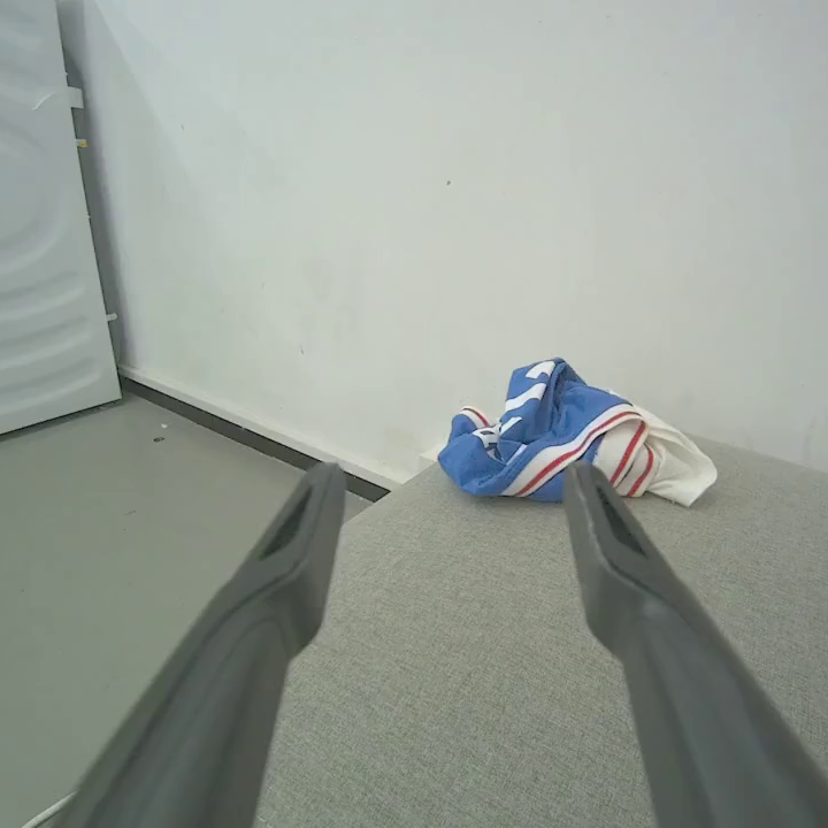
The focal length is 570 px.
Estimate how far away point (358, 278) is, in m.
0.959
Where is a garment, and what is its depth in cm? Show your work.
Location: (566, 423)
Edges: (452, 427), (680, 433)
Size in the image = sqrt((680 - 452)^2 + (433 - 427)^2) = 228 px
Physical size ≈ 19.0 cm
Distance = focal length * physical size / size in the image = 570 * 19.0 / 228 = 47.5 cm
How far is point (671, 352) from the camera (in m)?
0.719
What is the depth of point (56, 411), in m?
1.321
